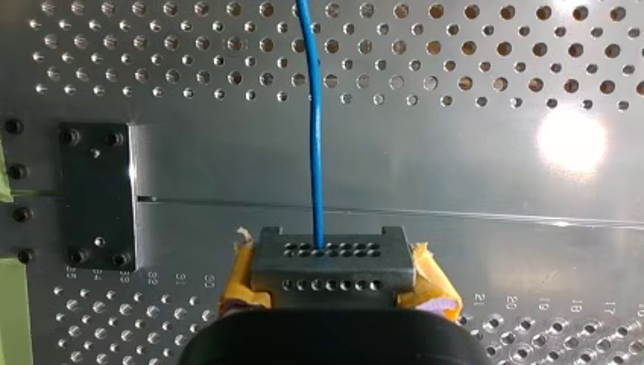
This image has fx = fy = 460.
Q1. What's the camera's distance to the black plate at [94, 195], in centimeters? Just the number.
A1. 30.6

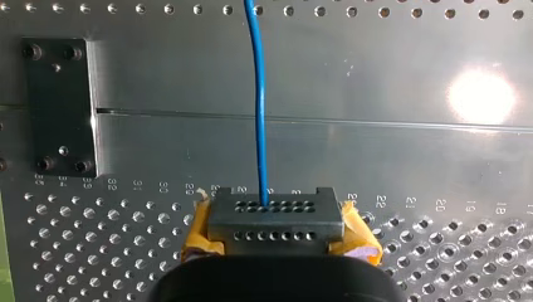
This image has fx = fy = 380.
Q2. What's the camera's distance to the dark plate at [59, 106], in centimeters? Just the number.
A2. 27.5

